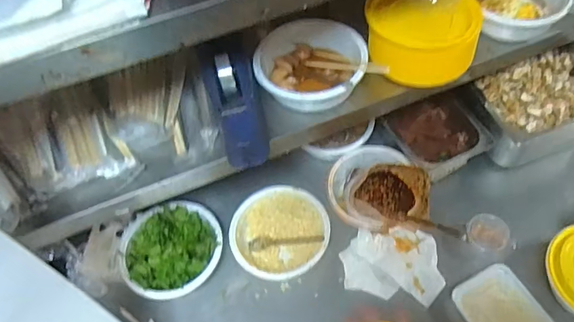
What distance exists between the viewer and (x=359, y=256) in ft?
2.62

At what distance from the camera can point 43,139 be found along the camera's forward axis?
0.70m

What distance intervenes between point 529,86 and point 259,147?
54.9cm

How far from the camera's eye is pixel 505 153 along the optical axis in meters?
0.85

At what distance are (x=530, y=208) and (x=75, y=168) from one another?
779mm

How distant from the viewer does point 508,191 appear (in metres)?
0.87

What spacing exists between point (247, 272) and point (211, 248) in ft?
0.24

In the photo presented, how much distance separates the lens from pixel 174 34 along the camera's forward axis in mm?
491

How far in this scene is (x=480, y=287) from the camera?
0.72m

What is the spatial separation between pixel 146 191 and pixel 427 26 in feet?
1.56

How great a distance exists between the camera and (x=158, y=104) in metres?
0.72

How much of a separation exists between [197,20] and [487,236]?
1.964 feet

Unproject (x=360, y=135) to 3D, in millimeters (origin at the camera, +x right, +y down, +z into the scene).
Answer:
(149, -51, 918)

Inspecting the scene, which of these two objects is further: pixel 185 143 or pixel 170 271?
pixel 170 271

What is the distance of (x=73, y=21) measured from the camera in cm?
45.6

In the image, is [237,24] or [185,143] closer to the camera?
[237,24]

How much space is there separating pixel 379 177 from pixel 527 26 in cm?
35.1

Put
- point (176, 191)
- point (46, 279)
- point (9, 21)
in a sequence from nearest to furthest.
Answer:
1. point (9, 21)
2. point (46, 279)
3. point (176, 191)

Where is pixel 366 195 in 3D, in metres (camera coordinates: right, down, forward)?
(0.143, 0.062, 0.811)

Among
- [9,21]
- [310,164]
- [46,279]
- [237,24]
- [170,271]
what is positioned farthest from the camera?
[310,164]

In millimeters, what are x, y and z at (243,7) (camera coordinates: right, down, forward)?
(-45, -163, 498)

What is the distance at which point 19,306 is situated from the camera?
56.6cm

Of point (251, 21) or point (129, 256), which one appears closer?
point (251, 21)
